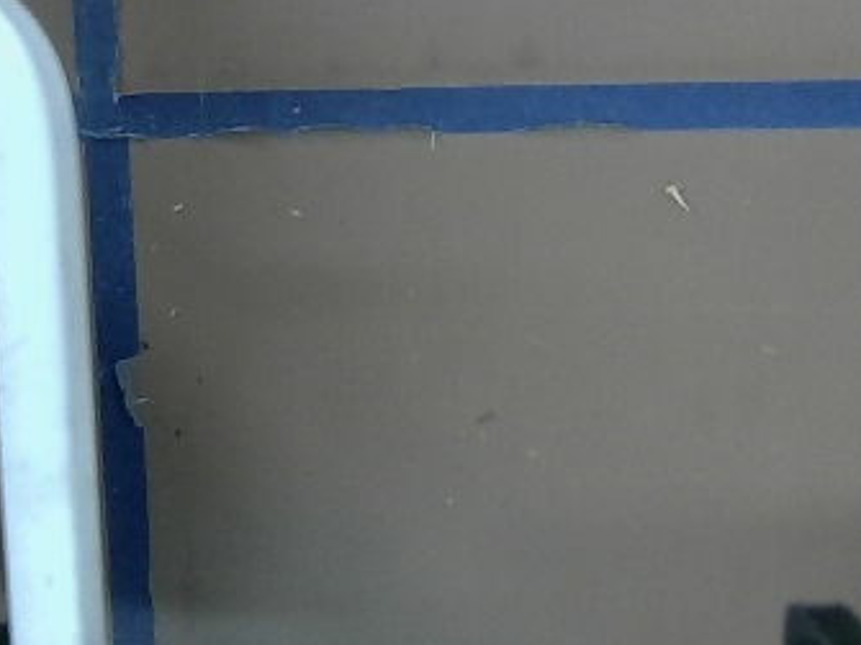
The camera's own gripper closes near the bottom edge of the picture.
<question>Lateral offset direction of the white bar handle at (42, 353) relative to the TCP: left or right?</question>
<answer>Left.</answer>
